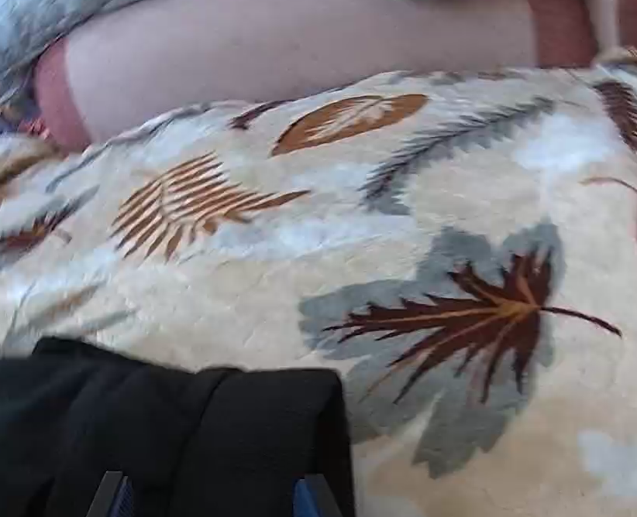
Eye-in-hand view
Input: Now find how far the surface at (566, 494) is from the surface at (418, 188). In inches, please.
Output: approx. 8.5 inches
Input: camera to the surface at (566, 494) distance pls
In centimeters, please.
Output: approx. 13.5 centimeters
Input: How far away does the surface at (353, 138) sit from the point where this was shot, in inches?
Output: approx. 15.5 inches
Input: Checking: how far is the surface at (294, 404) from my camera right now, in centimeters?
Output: approx. 14.3 centimeters
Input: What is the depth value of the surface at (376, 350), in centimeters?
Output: approx. 20.9 centimeters
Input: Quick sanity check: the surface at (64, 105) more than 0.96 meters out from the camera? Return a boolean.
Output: false
